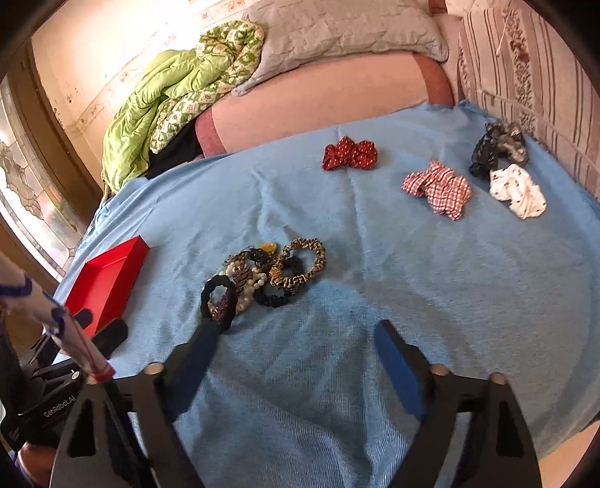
(1) What is the true 3D distance from point (306, 371) to point (171, 163)? (in cm) Leave out the unit.
Solution: 81.2
(2) From where this photo was taken, how far away is point (166, 225)? (in cm) Leave out the unit.
Solution: 42.4
(3) How much farther than point (306, 371) is point (147, 278) from the camera? (in cm) Leave out the unit.
Solution: 16.0
(4) What's the distance to point (432, 371) from the camera position? (in cm) Leave out the unit.
Solution: 6.6
(5) Going by depth from the camera, is point (354, 146) the nearer one relative to point (171, 163)?
Solution: yes
(6) Distance of point (166, 225) relative to point (354, 146)? (in cm) Leave out the unit.
Solution: 39.2
(7) How far are point (141, 246) and point (432, 371) from each other? (in cm) Leave out the unit.
Solution: 46.0
(8) What is the distance between the camera and point (141, 246)? (in cm) Leave out the unit.
Solution: 36.6
